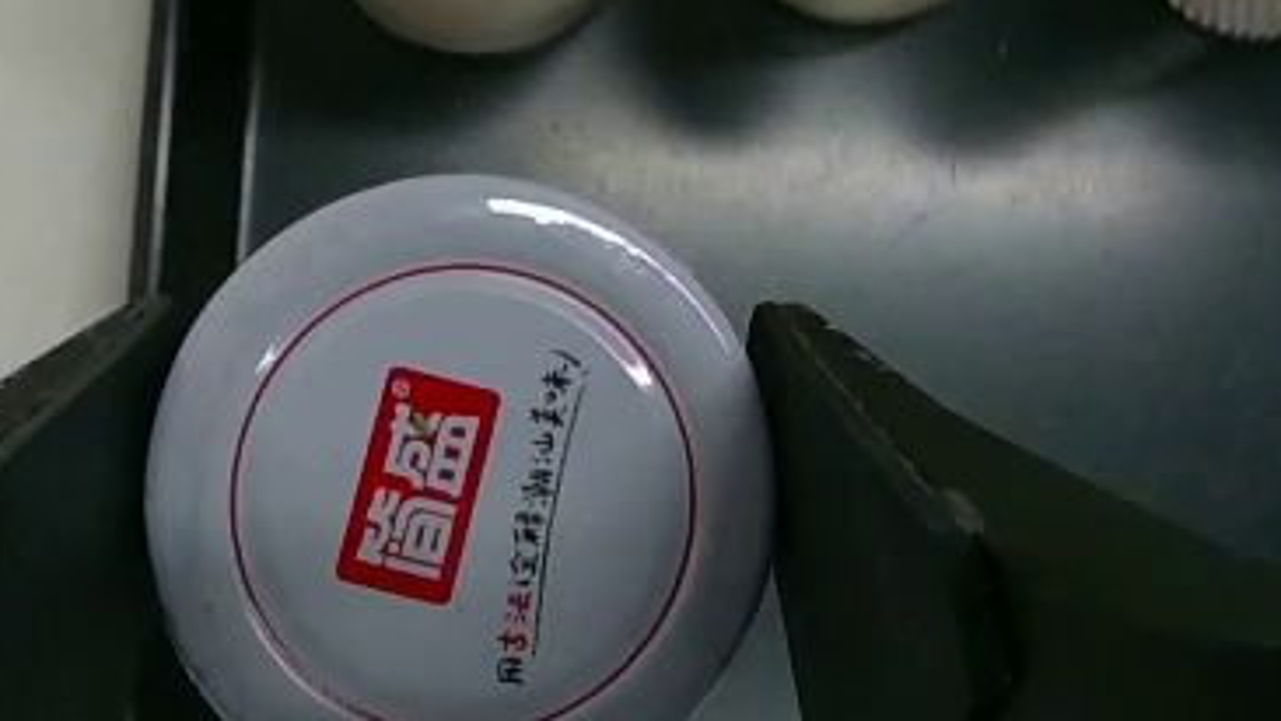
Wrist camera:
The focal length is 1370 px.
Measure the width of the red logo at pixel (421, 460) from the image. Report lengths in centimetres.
1.1 centimetres.

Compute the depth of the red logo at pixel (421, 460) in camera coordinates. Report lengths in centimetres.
13.3 centimetres.

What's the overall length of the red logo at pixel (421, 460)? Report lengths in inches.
0.8 inches.

